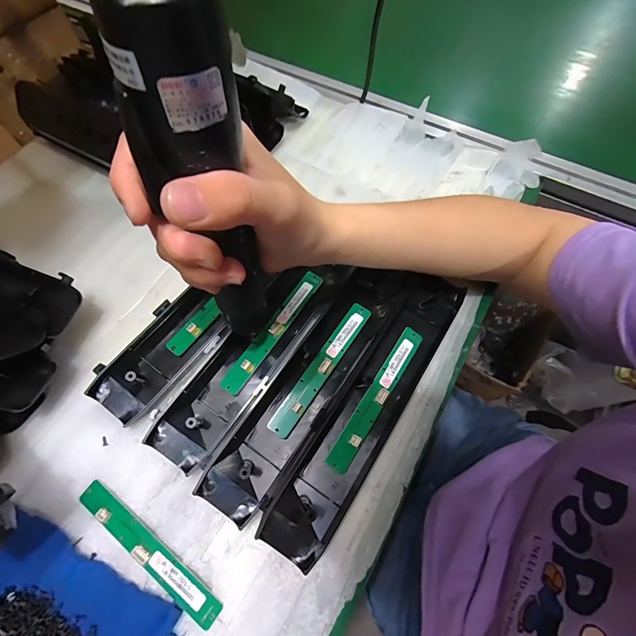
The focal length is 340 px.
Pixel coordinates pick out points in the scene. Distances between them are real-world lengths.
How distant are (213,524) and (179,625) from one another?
0.063 meters

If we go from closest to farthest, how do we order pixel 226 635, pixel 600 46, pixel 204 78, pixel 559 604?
pixel 204 78 < pixel 559 604 < pixel 226 635 < pixel 600 46

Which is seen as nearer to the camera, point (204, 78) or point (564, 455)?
point (204, 78)

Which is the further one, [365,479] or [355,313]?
[355,313]

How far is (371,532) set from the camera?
0.862ft

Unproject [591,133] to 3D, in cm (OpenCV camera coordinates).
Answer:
(76.9, -51.8, 95.1)

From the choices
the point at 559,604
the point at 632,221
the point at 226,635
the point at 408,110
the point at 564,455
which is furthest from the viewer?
the point at 408,110

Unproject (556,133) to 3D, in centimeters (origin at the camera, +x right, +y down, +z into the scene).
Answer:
(67.8, -52.4, 96.4)

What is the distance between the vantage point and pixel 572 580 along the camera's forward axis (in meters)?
0.206

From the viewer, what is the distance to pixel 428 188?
0.391 m

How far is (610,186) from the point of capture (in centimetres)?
39.4

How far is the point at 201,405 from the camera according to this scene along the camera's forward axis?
0.297m

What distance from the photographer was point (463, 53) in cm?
100.4

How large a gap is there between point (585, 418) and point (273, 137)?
1.166 metres

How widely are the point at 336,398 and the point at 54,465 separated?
239 mm

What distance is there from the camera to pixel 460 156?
412 mm

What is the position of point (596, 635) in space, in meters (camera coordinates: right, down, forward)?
(0.148, 0.169, 0.177)

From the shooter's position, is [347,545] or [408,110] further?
[408,110]

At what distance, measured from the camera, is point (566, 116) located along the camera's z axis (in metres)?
0.886

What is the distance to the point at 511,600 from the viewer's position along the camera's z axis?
0.241m

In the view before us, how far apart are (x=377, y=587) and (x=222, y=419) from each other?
30.8 centimetres

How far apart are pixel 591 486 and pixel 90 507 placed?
364 millimetres

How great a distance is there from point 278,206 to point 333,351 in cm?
18.0
